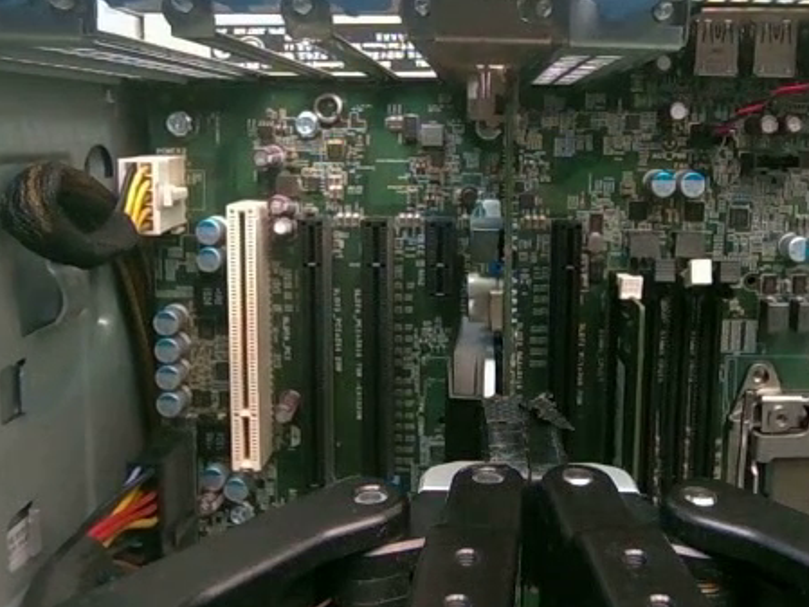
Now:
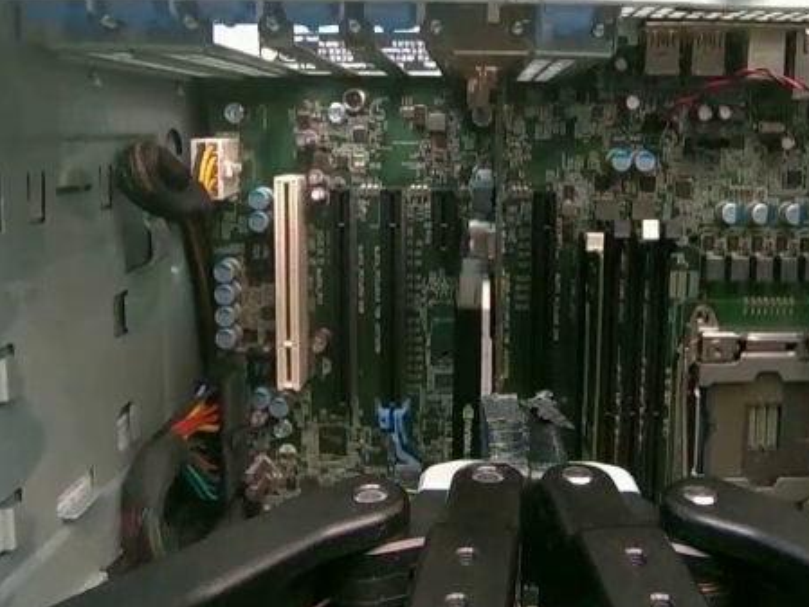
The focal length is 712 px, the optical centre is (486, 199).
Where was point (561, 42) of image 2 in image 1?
[607, 29]
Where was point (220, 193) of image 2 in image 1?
[156, 226]
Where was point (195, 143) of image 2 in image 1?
[123, 163]
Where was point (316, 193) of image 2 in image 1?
[280, 225]
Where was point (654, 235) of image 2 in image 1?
[706, 278]
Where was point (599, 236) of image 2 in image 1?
[636, 280]
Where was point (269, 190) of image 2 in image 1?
[222, 220]
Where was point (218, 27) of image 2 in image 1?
[103, 8]
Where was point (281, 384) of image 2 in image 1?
[238, 463]
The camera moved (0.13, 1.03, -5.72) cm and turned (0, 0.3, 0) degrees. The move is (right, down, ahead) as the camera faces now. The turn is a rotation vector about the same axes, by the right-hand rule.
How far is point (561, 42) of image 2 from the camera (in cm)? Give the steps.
In image 1: (607, 29)
Lens distortion: small
Without the rotation = (607, 29) rotated by (0, -0.3, 0) degrees = (603, 29)
Shift in x = 603 − 561 = 42 px
Pixels from centre = 603 − 486 = 117 px
Depth = (focal length × move right − pixels from centre × move ahead) / shift = (712 × 0.13 − 117 × (-5.72)) / 42 = (92.56 − (-669.24)) / 42 = 761.8 / 42 = 18.1 cm
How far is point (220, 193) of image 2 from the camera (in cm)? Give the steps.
In image 1: (156, 226)
Lens distortion: small
Without the rotation = (156, 226) rotated by (0, -0.3, 0) degrees = (151, 226)
Shift in x = 151 − 220 = -69 px
Pixels from centre = 151 − 486 = -335 px
Depth = (focal length × move right − pixels from centre × move ahead) / shift = (712 × 0.13 − (-335) × (-5.72)) / (-69) = (92.56 − 1916.2) / (-69) = -1823.64 / (-69) = 26.4 cm
